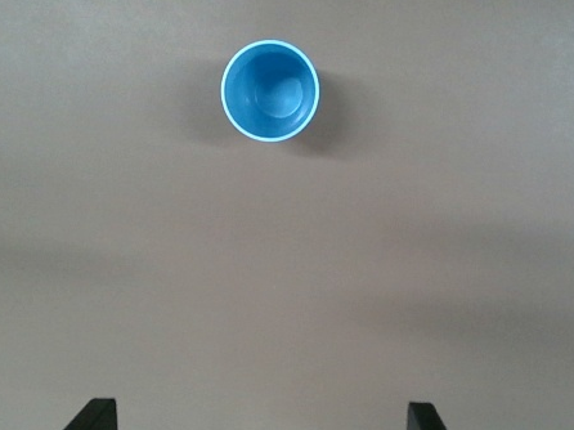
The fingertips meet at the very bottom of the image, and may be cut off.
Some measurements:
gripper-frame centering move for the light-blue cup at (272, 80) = 1.3 cm to the left; 16.9 cm up.
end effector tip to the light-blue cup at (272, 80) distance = 39.0 cm.
